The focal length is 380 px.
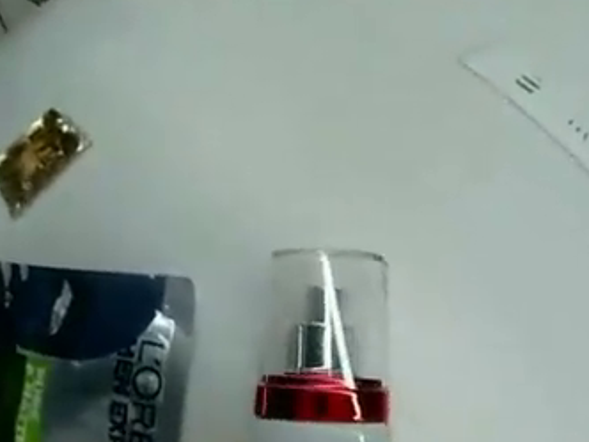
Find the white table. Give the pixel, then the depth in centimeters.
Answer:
(506, 341), 12.4 centimeters

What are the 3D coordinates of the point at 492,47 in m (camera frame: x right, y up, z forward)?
(0.130, 0.126, 0.214)

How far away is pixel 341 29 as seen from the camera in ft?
0.729

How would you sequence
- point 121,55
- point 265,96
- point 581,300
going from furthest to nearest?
point 121,55 → point 265,96 → point 581,300

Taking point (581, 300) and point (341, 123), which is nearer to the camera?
point (581, 300)

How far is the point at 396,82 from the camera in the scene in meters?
0.194

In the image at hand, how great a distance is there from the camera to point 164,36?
0.237 metres

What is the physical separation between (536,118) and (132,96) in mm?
236

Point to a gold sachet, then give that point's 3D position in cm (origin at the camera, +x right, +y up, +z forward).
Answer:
[39, 157], at (-15.6, 4.7, 19.2)

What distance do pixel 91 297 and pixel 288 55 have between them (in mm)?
167

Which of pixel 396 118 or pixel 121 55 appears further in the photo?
pixel 121 55

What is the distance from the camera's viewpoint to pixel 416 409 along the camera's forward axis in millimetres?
116

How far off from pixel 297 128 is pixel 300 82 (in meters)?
0.035

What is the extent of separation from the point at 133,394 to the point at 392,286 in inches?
4.27

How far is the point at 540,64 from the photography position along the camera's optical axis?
207 millimetres

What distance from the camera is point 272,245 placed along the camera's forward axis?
0.496 ft

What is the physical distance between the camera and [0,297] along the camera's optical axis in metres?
0.148

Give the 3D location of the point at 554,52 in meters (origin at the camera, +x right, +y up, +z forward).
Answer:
(0.190, 0.141, 0.217)

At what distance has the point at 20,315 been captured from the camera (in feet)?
0.464
